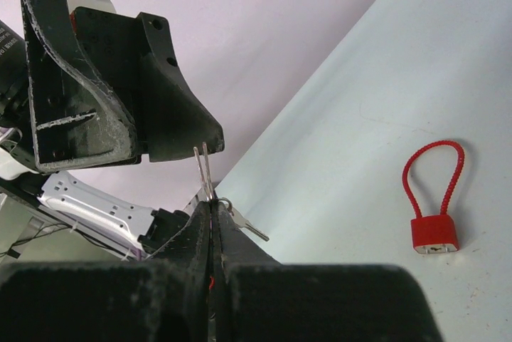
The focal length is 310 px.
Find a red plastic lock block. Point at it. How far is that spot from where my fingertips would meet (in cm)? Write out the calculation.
Where the fingertips would meet: pixel (211, 207), depth ~ 14.9 cm
Red plastic lock block: pixel (433, 228), depth ~ 28.3 cm
Forward = object depth - fingertip depth = 28.3 - 14.9 = 13.4 cm
Right of the fingertips ~ 20.6 cm
Down from the fingertips ~ 3.5 cm
Total distance = sqrt(forward**2 + right**2 + down**2) = sqrt(13.4**2 + 20.6**2 + 3.5**2) = 24.8 cm
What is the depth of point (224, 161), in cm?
84.2
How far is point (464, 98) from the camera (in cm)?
35.8
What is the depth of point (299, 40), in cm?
74.2
